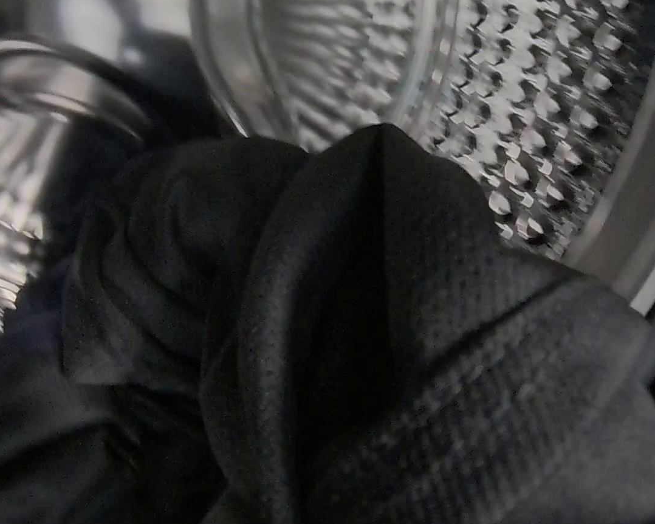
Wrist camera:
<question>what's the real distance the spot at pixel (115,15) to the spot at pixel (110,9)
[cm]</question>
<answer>Best guess: 0.4 centimetres.</answer>
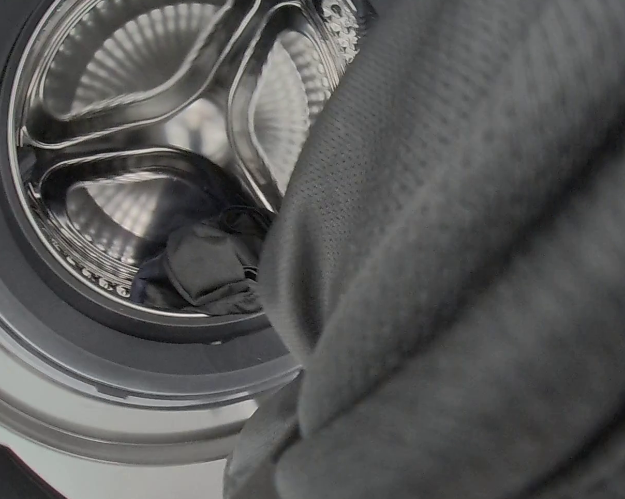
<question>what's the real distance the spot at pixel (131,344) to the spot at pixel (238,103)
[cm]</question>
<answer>Best guess: 32.5 centimetres.</answer>
